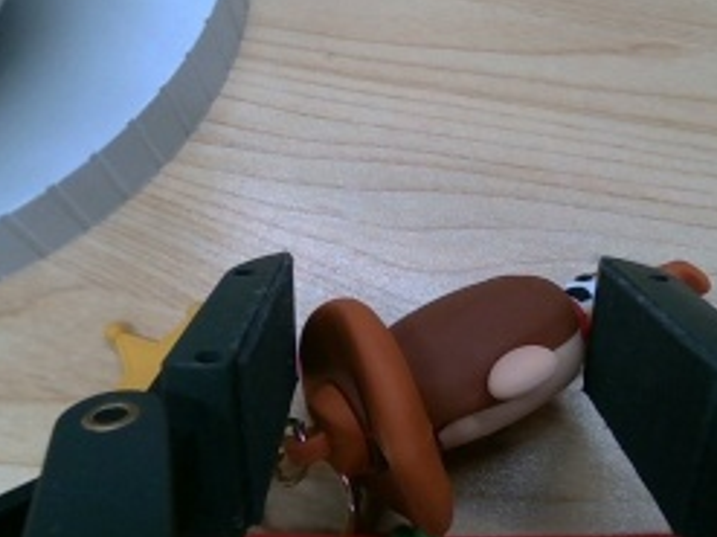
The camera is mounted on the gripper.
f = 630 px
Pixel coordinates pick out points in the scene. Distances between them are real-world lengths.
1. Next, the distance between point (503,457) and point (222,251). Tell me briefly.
Point (503,457) and point (222,251) sit about 0.069 m from each other.
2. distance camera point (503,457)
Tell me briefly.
The depth of point (503,457) is 0.110 m.
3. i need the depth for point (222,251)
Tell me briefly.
The camera is separated from point (222,251) by 0.132 m.
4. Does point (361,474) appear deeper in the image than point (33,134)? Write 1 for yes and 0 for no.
0
